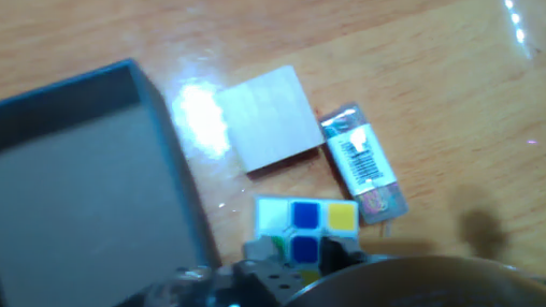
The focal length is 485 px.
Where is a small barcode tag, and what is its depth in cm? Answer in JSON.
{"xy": [362, 178], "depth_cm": 34.2}
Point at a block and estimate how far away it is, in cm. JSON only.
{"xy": [271, 120], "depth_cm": 34.5}
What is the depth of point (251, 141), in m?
0.34
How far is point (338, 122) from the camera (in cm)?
34.6
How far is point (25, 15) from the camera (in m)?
0.40
